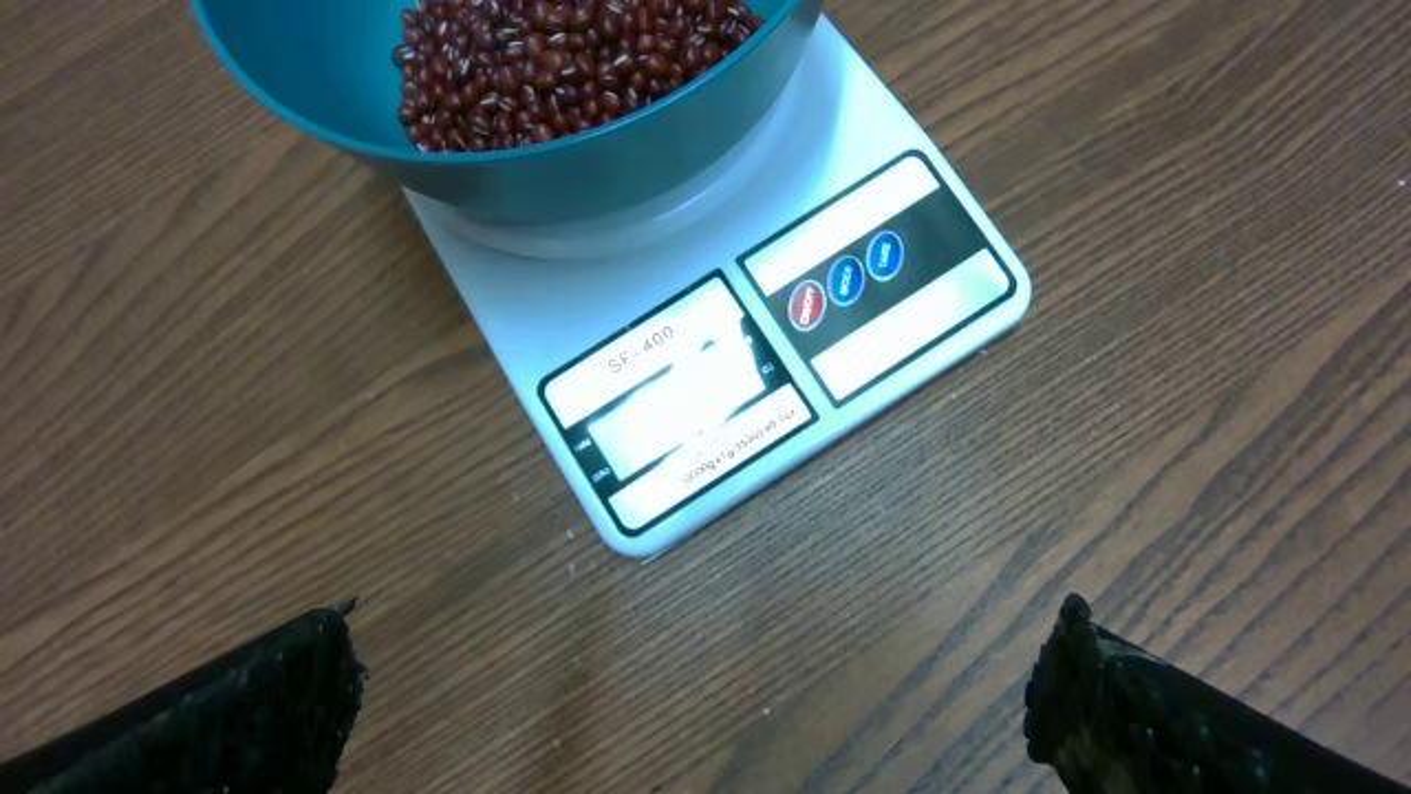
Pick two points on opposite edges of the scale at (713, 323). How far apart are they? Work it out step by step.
Real size ≈ 15.1 cm
Edge pixels: (513, 385), (927, 137)
Size in the image = √((927 - 513)² + (385 - 137)²) = 483 px
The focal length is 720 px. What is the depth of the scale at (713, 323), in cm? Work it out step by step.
Depth = focal length · real size / size in the image = 720 · 15.1 / 483 = 22.5 cm
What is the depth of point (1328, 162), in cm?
23.0
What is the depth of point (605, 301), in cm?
22.3
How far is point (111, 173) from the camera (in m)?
0.283
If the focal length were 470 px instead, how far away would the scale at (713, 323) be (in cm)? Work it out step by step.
Depth = focal length · real size / size in the image = 470 · 15.1 / 483 = 14.7 cm
